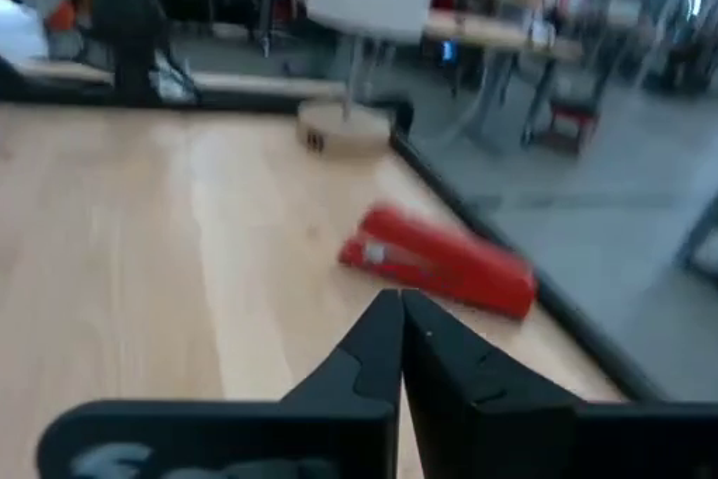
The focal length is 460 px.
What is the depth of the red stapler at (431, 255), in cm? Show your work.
Real size: about 16.4 cm
Edges: (357, 231), (534, 290)
Apparent size = sqrt((534 - 357)^2 + (290 - 231)^2) = 187 px
Depth = focal length * real size / apparent size = 460 * 16.4 / 187 = 40.3 cm
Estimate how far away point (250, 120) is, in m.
0.69
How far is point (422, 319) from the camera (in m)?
0.09
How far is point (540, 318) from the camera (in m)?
0.42
